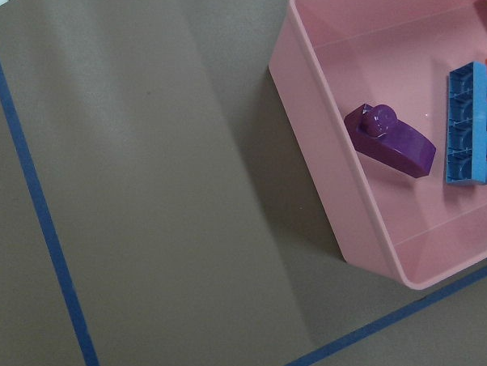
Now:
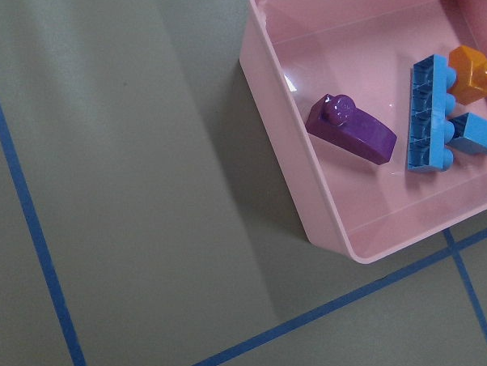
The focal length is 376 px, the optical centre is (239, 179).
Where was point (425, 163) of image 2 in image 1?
[467, 176]
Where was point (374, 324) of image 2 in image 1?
[414, 349]
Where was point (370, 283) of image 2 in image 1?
[409, 304]
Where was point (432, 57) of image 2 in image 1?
[471, 64]
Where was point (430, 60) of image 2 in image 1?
[468, 67]
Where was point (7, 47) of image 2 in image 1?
[26, 54]
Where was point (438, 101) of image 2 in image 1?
[479, 111]
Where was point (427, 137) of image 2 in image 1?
[468, 149]
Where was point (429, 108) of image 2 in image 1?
[469, 118]
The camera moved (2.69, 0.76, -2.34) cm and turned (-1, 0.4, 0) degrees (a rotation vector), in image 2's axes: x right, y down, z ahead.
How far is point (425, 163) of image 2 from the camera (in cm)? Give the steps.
Same point in image 1: (467, 176)
Lens distortion: small
Corrected for the turn = (467, 176) rotated by (1, -0.4, 0) degrees = (463, 169)
Shift in x = 463 - 425 = 38 px
Pixels from centre = 463 - 239 = 224 px
Depth = (focal length * move right - pixels from centre * move ahead) / shift = (376 * 2.69 - 224 * (-2.34)) / 38 = (1011.44 - (-524.16)) / 38 = 1535.6 / 38 = 40.4 cm
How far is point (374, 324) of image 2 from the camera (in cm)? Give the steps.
Same point in image 1: (414, 349)
Lens distortion: small
Corrected for the turn = (414, 349) rotated by (1, -0.4, 0) degrees = (409, 341)
Shift in x = 409 - 374 = 35 px
Pixels from centre = 409 - 239 = 170 px
Depth = (focal length * move right - pixels from centre * move ahead) / shift = (376 * 2.69 - 170 * (-2.34)) / 35 = (1011.44 - (-397.8)) / 35 = 1409.24 / 35 = 40.3 cm
